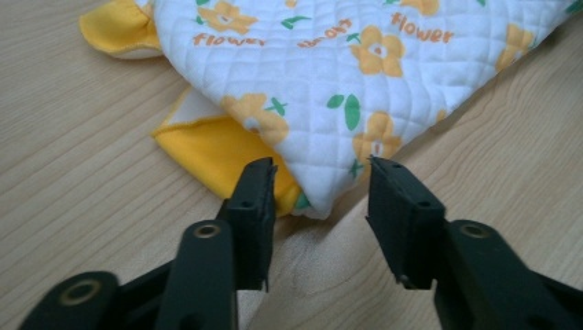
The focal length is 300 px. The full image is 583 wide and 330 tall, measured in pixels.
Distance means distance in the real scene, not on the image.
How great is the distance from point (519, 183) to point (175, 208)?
154 mm

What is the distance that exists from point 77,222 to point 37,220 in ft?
0.057

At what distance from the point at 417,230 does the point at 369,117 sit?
0.053m

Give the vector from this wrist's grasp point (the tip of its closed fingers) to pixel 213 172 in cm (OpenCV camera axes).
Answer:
(-4.0, -0.5, 0.5)

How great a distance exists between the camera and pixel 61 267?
0.118 metres

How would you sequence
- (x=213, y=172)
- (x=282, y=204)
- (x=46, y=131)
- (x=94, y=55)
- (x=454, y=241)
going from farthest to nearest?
(x=94, y=55) > (x=46, y=131) > (x=213, y=172) > (x=282, y=204) > (x=454, y=241)

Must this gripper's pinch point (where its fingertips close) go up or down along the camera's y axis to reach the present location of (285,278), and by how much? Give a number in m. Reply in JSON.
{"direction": "down", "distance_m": 0.037}

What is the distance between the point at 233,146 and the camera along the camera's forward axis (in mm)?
119

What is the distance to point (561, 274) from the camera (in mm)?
116

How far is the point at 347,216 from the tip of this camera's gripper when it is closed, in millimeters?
25

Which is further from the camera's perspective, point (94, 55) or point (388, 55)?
point (94, 55)

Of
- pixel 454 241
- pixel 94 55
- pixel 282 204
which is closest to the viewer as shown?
pixel 454 241

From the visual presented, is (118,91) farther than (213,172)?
Yes

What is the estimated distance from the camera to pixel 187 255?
0.061m

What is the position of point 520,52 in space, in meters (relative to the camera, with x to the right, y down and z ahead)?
(0.116, -0.057, 0.150)

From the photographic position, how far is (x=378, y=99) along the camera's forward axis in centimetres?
11.6

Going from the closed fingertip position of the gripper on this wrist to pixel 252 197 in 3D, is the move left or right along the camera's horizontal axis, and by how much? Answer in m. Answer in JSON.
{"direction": "left", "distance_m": 0.020}

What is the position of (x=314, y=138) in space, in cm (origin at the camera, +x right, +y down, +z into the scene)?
(0.8, -1.0, 10.7)

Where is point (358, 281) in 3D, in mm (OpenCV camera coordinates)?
(26, 45, 116)

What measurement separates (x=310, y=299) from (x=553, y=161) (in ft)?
0.426

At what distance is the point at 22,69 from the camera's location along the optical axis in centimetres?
16.6

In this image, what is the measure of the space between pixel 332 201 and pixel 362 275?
40 mm

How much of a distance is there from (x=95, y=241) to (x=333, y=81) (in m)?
0.117

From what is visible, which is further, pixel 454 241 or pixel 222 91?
pixel 222 91

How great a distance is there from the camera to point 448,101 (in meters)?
0.133

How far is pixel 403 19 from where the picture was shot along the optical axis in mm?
138

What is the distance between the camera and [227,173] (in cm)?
11.2
